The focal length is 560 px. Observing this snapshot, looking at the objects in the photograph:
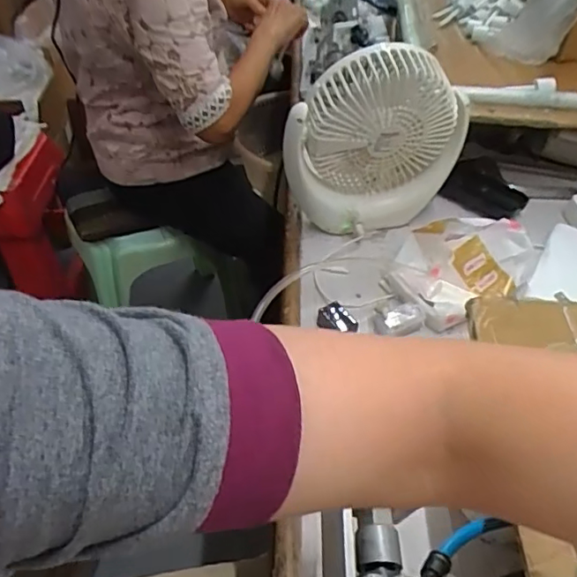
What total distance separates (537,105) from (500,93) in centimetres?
4.5

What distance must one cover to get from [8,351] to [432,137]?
54.9 cm

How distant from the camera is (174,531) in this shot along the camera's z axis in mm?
171

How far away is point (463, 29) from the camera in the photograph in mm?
819

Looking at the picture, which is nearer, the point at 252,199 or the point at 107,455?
the point at 107,455

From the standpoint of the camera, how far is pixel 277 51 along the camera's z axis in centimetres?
100.3

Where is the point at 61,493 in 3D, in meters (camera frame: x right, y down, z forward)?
(-0.065, 0.059, 0.160)

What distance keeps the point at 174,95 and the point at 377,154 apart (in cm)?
35.4

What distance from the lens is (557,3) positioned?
653 mm

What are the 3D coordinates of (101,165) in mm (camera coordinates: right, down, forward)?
(-344, -227, 1027)

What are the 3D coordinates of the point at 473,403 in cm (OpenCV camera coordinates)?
(6.1, 3.8, 18.4)

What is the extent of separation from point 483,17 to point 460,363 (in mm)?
809

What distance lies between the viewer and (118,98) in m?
0.927

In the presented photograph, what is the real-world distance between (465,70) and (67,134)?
139.9cm

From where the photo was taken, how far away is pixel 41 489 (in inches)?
6.24

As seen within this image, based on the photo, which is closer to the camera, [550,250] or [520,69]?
[550,250]

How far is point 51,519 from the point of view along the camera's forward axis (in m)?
0.162

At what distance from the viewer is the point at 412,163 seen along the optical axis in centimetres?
65.0

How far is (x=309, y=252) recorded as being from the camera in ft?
2.271

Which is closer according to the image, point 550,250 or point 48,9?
point 550,250

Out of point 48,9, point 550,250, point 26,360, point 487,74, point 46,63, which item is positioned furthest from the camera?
point 48,9

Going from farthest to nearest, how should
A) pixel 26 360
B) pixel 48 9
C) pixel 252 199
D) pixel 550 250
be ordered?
pixel 48 9, pixel 252 199, pixel 550 250, pixel 26 360

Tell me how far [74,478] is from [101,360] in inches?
1.37
